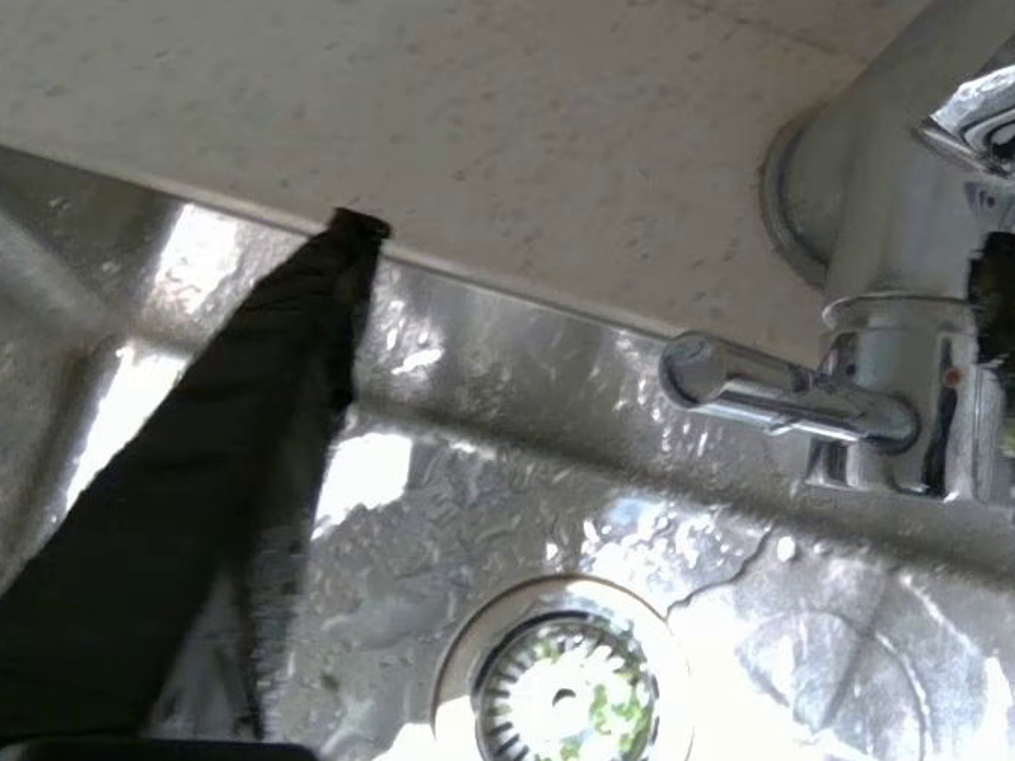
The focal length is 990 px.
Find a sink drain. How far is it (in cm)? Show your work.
Pixel: (558, 687)
Endpoints: (436, 708), (685, 708)
Size in pixels = 685 - 436 = 249 px
Actual size ≈ 10.9 cm
Distance from the camera = focal length · actual size / size in pixels = 990 · 10.9 / 249 = 43.3 cm
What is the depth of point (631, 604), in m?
0.440
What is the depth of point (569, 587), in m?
0.436
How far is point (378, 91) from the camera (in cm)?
25.0
